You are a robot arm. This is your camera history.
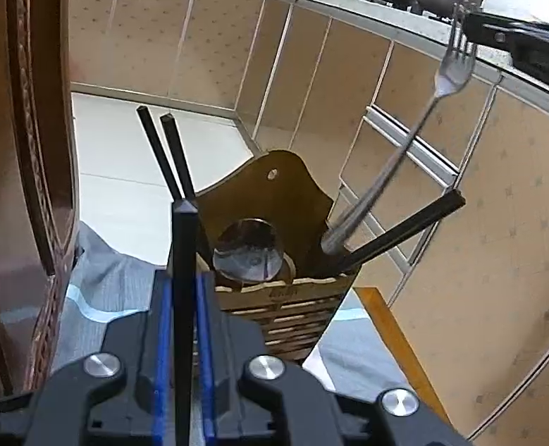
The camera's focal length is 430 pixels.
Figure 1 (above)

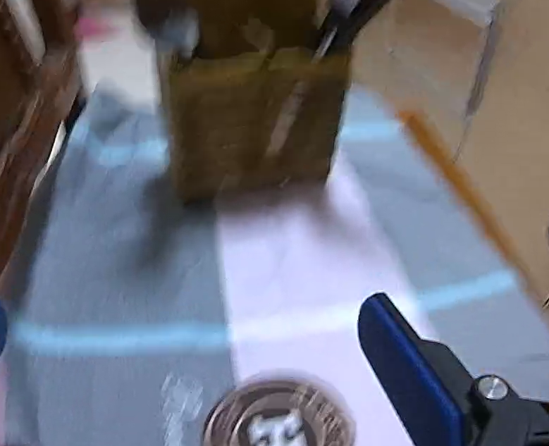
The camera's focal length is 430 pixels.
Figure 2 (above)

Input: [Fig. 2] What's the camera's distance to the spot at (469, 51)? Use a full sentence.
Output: The estimated depth of the spot at (469, 51) from the camera is 793 mm.
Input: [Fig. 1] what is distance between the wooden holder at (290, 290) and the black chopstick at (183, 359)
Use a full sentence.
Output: The actual distance between the wooden holder at (290, 290) and the black chopstick at (183, 359) is close to 211 mm.
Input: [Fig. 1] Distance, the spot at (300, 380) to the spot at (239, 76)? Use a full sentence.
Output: The vector from the spot at (300, 380) to the spot at (239, 76) has a length of 2295 mm.
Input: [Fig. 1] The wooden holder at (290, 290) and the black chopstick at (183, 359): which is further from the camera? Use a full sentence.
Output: Checking the wooden holder at (290, 290) against the black chopstick at (183, 359), the farther from the camera turns out to be the wooden holder.
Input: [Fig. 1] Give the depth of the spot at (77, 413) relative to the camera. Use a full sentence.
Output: The estimated depth of the spot at (77, 413) from the camera is 68 mm.
